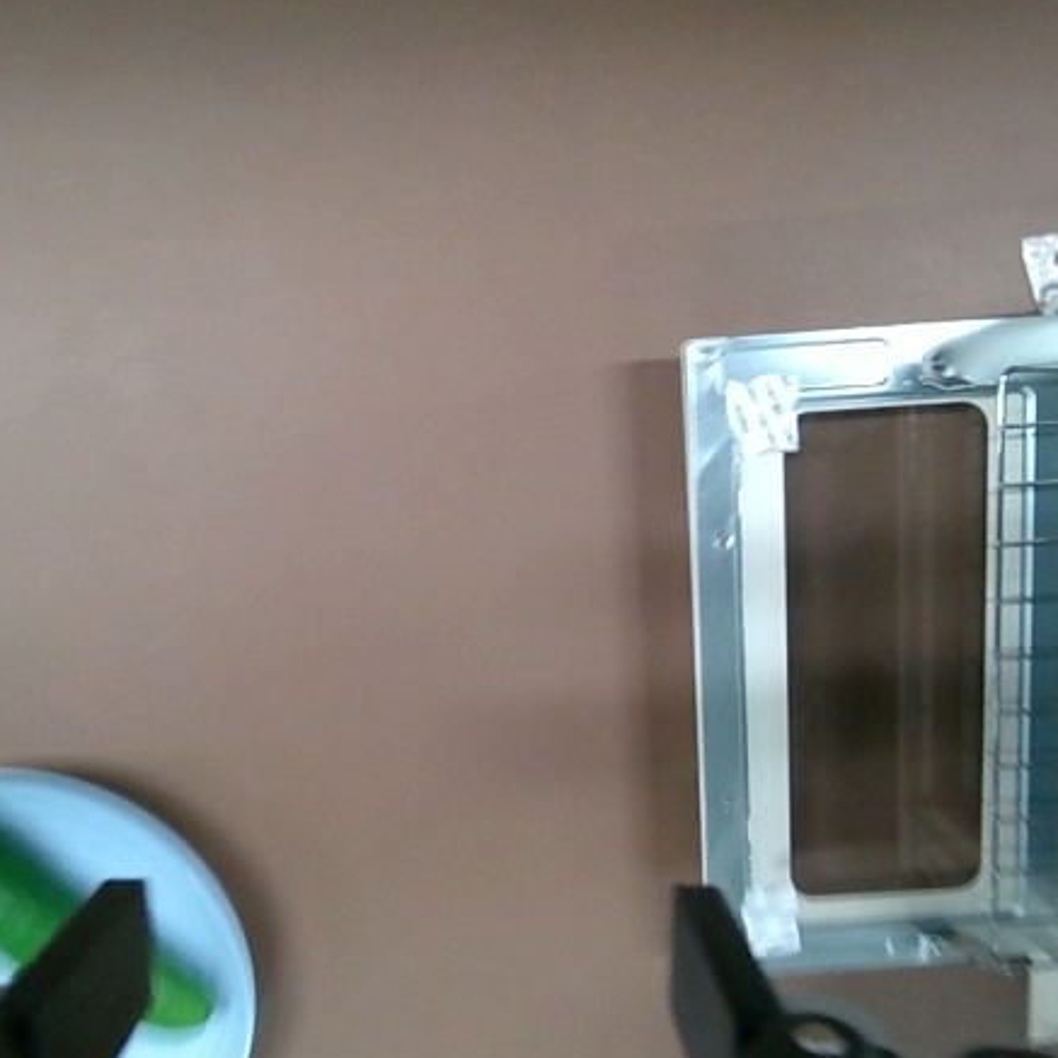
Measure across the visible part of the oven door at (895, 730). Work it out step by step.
True span ≈ 29.5 cm
Edges: (878, 326), (906, 963)
Apparent span = √((906 − 878)² + (963 − 326)²) = 638 px
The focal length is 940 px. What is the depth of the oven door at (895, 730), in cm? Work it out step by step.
Distance from the camera = focal length × true span ÷ apparent span = 940 × 29.5 ÷ 638 = 43.5 cm
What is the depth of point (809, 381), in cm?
41.4
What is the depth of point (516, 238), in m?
0.423
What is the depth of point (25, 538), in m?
0.437
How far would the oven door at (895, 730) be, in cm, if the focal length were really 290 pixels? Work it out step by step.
Distance from the camera = focal length × true span ÷ apparent span = 290 × 29.5 ÷ 638 = 13.4 cm
